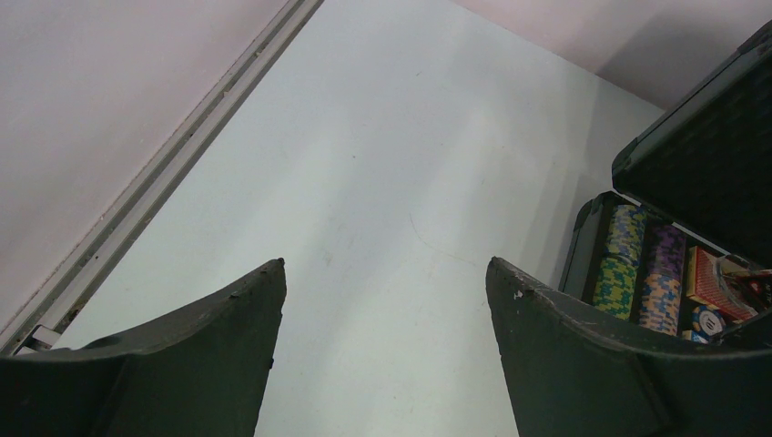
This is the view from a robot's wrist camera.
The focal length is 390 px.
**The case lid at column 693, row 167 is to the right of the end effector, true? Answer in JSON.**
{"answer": true}

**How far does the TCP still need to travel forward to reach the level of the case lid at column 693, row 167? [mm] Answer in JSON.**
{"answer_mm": 223}

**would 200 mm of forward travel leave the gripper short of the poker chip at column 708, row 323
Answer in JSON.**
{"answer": false}

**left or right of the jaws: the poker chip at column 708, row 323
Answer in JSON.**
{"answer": "right"}

